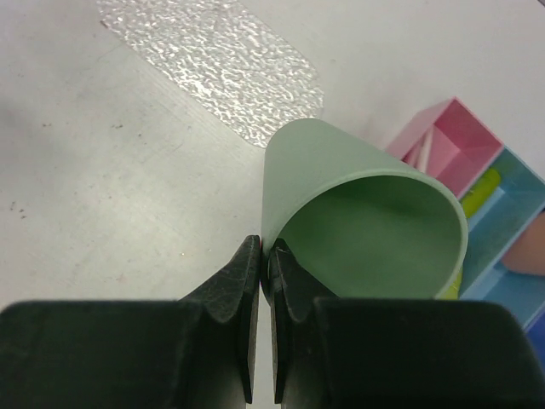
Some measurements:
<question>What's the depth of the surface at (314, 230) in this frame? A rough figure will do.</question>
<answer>0.21 meters</answer>
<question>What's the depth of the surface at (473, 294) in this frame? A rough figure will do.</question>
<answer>0.42 meters</answer>
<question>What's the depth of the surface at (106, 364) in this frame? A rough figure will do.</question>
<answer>0.03 meters</answer>
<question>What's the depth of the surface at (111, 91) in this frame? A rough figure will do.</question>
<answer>0.38 meters</answer>
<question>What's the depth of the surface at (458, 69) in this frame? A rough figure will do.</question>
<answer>0.40 meters</answer>
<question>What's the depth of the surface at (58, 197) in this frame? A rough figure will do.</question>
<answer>0.38 meters</answer>
